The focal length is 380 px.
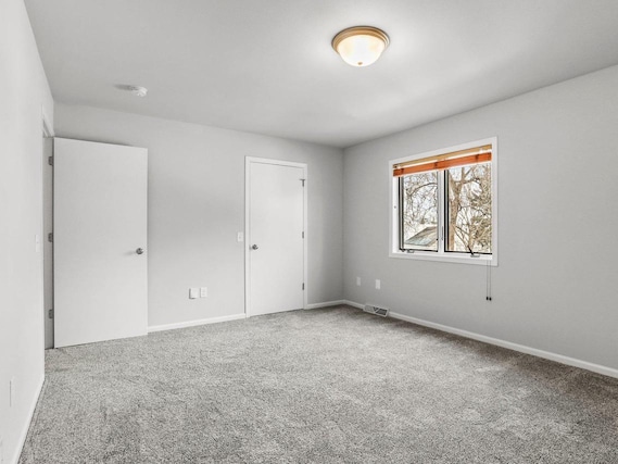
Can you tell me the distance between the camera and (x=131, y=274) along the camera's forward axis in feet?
13.4

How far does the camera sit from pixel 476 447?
6.43ft

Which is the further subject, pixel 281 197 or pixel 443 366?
pixel 281 197

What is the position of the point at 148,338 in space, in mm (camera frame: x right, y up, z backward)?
(-1679, -1115, -4033)

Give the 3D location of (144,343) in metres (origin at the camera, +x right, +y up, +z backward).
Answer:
(-1.63, -1.12, -3.84)

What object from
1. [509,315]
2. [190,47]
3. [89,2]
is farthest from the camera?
[509,315]

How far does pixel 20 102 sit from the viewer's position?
2144mm

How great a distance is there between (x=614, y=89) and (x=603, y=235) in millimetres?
1126

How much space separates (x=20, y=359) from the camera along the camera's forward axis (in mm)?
2086

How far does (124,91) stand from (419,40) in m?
2.67

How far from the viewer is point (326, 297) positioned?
5.67 metres

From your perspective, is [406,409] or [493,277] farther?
[493,277]

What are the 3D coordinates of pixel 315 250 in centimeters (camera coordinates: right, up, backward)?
(10, -27, -556)

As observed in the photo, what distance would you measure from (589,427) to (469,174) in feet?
8.77

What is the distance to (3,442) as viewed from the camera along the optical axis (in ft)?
5.60

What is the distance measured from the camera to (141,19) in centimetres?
236

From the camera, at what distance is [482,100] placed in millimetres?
3626

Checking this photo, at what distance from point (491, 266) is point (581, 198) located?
1027 millimetres

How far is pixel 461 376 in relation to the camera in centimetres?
291

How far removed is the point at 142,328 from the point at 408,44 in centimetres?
374

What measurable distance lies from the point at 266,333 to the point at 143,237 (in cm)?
168

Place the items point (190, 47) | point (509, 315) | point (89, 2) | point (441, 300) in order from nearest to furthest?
point (89, 2) → point (190, 47) → point (509, 315) → point (441, 300)

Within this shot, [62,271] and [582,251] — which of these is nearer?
[582,251]
